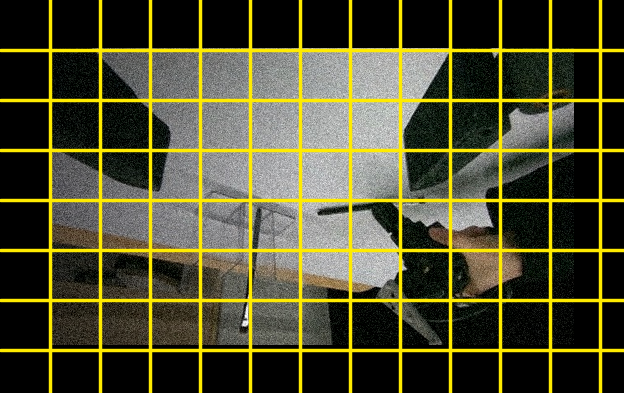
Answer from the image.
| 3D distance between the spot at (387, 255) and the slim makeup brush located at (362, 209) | 20.0 centimeters |
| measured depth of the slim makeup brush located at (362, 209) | 37.2 centimeters |
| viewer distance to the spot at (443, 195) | 38.1 centimeters |
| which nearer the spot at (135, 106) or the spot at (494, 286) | The spot at (135, 106) |
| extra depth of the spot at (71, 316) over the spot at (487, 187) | 70.0 centimeters |
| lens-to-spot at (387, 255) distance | 52.8 centimeters |
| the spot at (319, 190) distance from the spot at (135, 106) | 26.4 centimeters |
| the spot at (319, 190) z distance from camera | 33.6 centimeters |
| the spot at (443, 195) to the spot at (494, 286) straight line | 13.4 centimeters |
